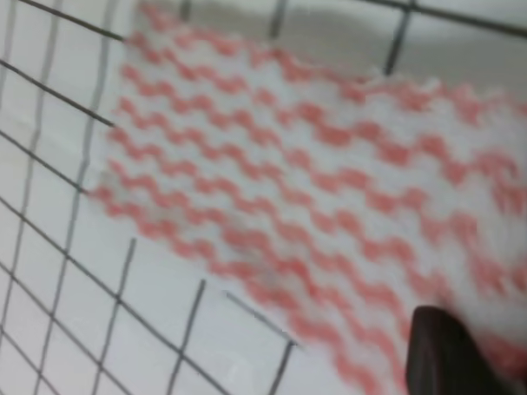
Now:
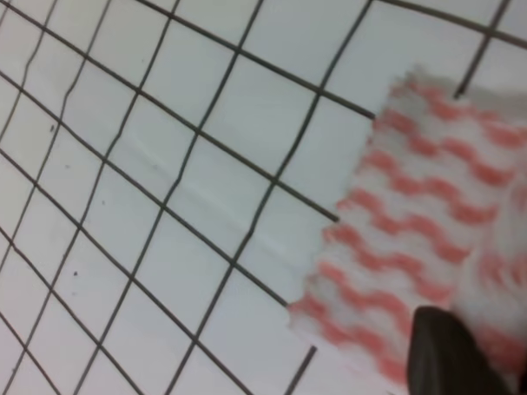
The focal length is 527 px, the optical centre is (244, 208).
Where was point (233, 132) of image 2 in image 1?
[62, 81]
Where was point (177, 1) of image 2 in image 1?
out of view
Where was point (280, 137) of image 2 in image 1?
[89, 77]
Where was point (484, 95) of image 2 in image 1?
[195, 10]
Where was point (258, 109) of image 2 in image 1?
[73, 58]
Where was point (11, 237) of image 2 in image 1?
out of view
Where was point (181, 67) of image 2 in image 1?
[25, 36]
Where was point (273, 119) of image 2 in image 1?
[83, 63]
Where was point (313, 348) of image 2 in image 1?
[133, 239]
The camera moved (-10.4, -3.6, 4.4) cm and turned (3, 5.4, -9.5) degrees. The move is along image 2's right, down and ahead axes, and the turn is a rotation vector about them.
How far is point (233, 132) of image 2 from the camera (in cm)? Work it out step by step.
Same point in image 1: (62, 81)
Lens distortion: small
With the camera's turn undone = (62, 81) rotated by (-3, -5.4, 9.5) degrees = (30, 73)
Disparity in x = 30 − 233 = -203 px
Pixels from centre = 30 − 244 = -214 px
Depth = (focal length × move right − pixels from centre × move ahead) / disparity = (527 × (-10.4) − (-214) × 4.4) / (-203) = (-5480.8 − (-941.6)) / (-203) = -4539.2 / (-203) = 22.4 cm
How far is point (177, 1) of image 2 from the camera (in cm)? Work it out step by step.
Same point in image 1: out of view, so can't triangulate
Estimated depth ≈ 25.2 cm
